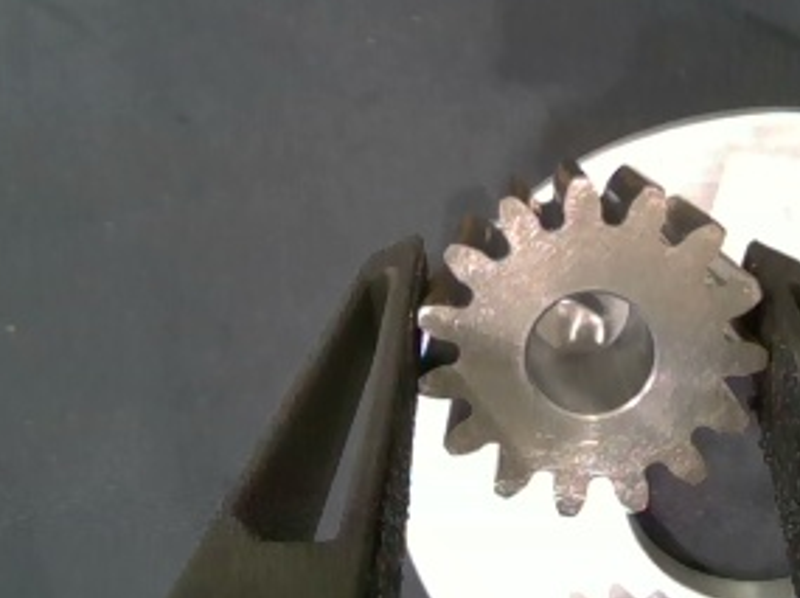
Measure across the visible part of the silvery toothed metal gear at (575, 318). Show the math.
Physical size ≈ 3.8 cm
Opposite edges: (508, 196), (655, 462)
Size in the image = sqrt((655 - 508)^2 + (462 - 196)^2) = 304 px
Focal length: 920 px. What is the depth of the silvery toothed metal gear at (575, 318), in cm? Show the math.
Distance from the camera = focal length * physical size / size in the image = 920 * 3.8 / 304 = 11.5 cm
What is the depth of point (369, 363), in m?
0.100
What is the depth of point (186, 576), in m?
0.072
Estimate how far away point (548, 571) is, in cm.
17.5
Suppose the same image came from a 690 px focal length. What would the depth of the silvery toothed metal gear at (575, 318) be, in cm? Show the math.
Distance from the camera = focal length * physical size / size in the image = 690 * 3.8 / 304 = 8.6 cm
